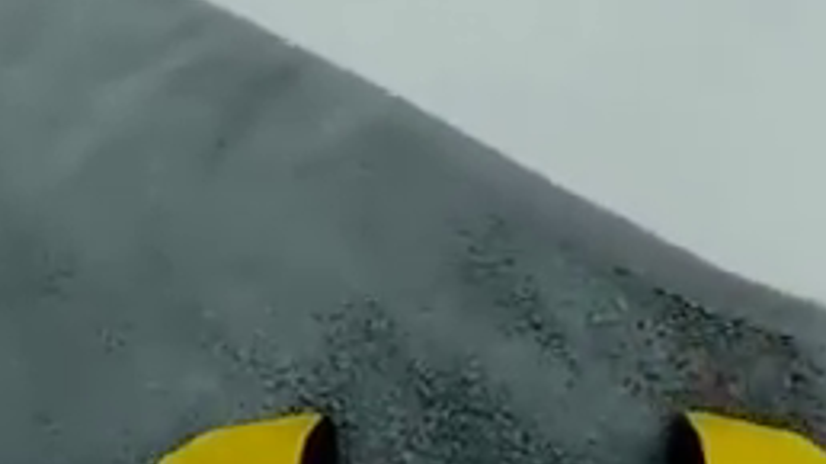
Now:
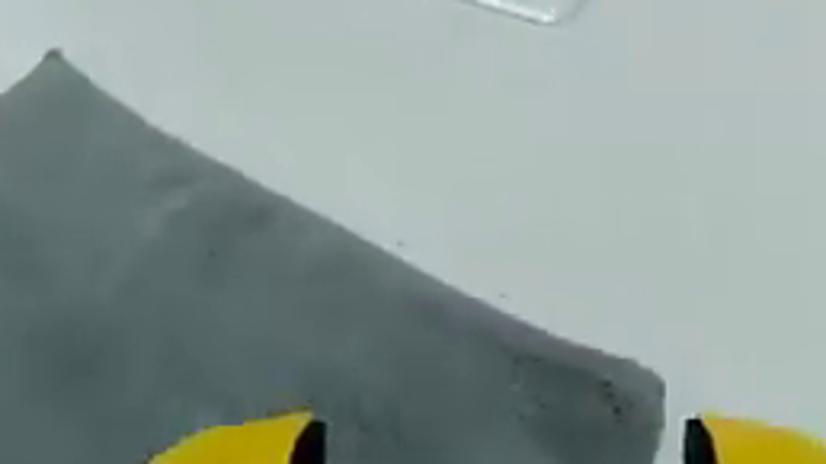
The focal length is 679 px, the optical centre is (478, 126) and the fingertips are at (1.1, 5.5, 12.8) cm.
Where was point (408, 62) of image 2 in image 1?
out of view
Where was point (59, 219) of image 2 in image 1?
[31, 84]
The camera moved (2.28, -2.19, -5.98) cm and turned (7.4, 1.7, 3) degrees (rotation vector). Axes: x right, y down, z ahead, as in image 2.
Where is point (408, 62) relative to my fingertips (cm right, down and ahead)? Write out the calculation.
Match in image 1: out of view, so can't triangulate
Depth by eye ≈ 33.0 cm
Right of the camera = (x − centre x) × depth ÷ focal length = (408 − 478) × 33.0 ÷ 679 = -3.4 cm
Down from the camera = (y − centre y) × depth ÷ focal length = (62 − 126) × 33.0 ÷ 679 = -3.1 cm
Offset = (right, down, depth) − fingertips = (-3.4, -3.1, 33.0) − (1.1, 5.5, 12.8) = (-4.5, -8.6, 20.2) cm
Between the fingers? no
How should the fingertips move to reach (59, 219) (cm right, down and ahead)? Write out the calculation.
Match in image 1: (31, 84)
Lens distortion: too large to triangulate
Depth by eye ≈ 26.4 cm
Right of the camera ≈ -19.1 cm
Down from the camera ≈ 4.2 cm
Offset = (right, down, depth) − fingertips = (-19.1, 4.2, 26.4) − (1.1, 5.5, 12.8) = (-20.2, -1.3, 13.6) cm
Between the fingers? no
